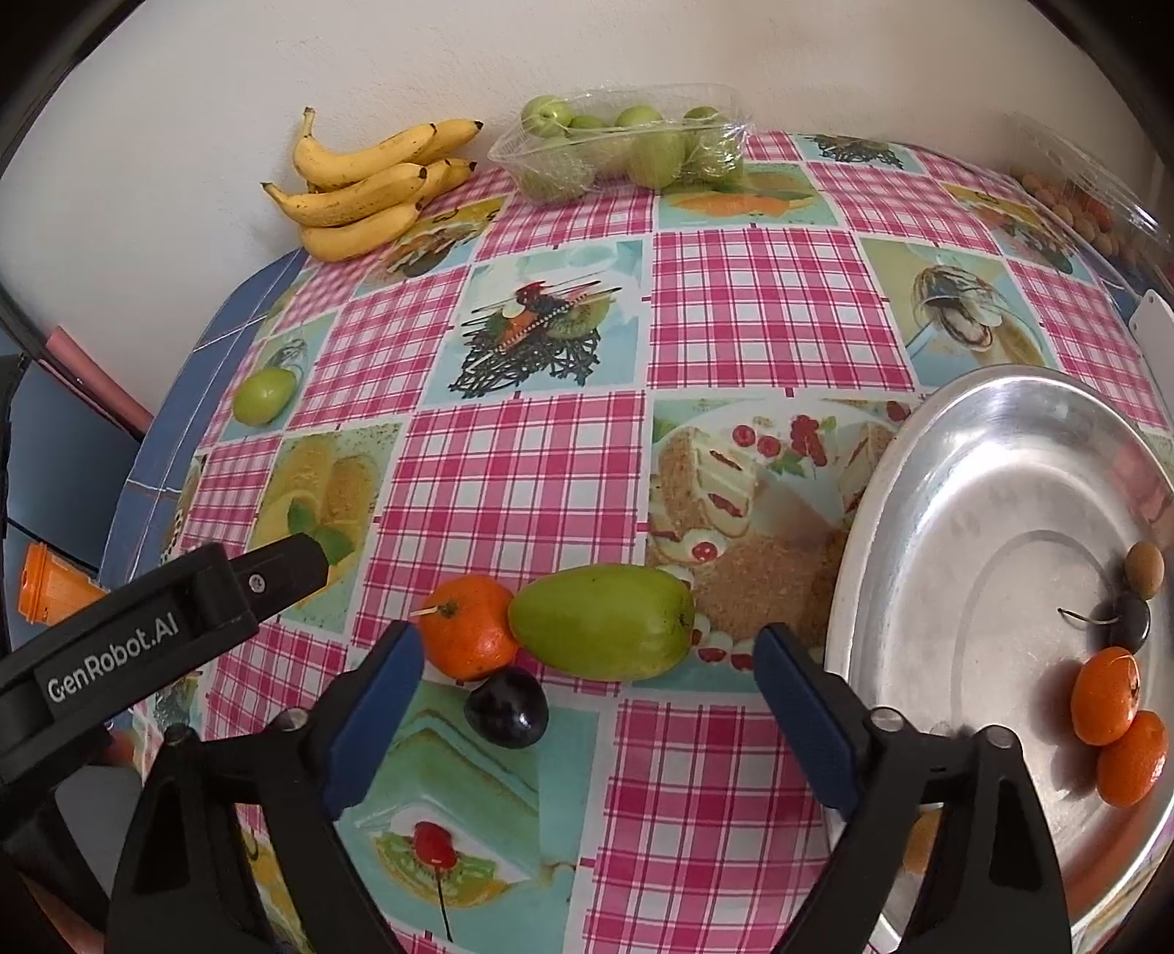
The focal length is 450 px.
What would you say the width of the green fruit at 609,621 is? Measure in mm.
Answer:
33 mm
How much does the green fruit at 609,621 measure along its longest side? Measure in mm.
Answer:
54 mm
Estimate depth: the dark fruit at 507,710. Measure in mm.
Answer:
128 mm
